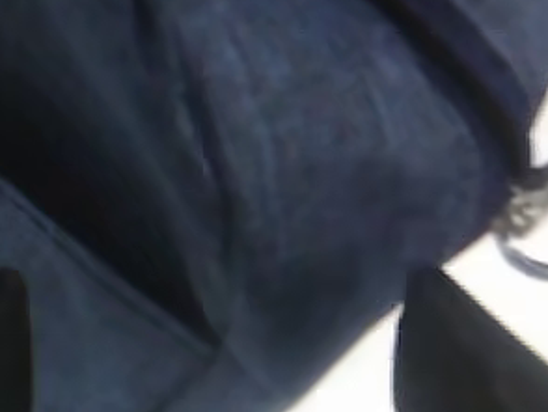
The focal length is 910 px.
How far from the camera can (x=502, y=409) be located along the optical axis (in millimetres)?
88

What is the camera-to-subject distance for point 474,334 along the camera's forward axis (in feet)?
0.332

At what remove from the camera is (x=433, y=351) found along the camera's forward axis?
4.12 inches

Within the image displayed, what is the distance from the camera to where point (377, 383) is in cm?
33.9
